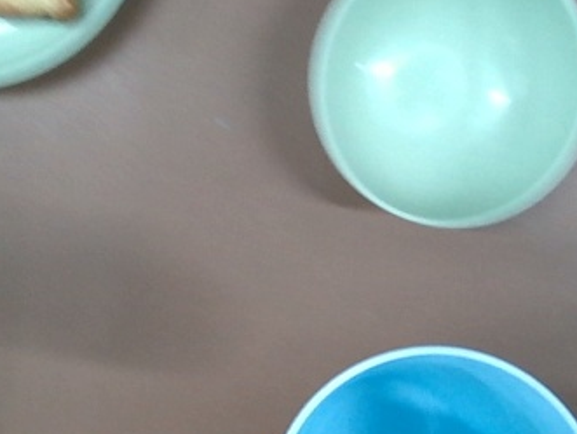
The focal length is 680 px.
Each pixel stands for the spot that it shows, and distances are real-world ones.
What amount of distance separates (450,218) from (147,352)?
0.620ft

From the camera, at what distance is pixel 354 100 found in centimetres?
35.8

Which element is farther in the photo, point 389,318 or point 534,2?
point 389,318

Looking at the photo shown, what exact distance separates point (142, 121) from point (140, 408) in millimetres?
166

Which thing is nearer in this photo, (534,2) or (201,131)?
(534,2)

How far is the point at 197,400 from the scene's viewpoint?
1.293ft

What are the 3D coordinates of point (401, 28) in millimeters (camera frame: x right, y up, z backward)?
(59, 98, -359)

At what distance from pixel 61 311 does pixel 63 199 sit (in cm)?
6.4

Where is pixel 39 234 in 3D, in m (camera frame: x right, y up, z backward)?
(-0.139, -0.010, -0.383)

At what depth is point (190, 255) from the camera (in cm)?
38.5

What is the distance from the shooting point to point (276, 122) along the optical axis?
0.378 meters

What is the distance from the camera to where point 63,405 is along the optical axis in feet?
1.291

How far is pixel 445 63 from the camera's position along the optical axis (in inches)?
14.42

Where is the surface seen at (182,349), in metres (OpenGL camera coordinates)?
(-0.062, -0.077, -0.391)

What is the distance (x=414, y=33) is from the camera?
0.361 meters

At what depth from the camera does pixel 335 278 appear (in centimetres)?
38.8

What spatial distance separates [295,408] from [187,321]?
0.083m

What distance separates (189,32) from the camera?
0.372 meters

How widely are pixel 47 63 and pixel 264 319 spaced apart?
0.177 m

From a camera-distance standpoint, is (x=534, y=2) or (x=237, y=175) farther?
(x=237, y=175)

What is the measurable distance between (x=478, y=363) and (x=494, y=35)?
249mm
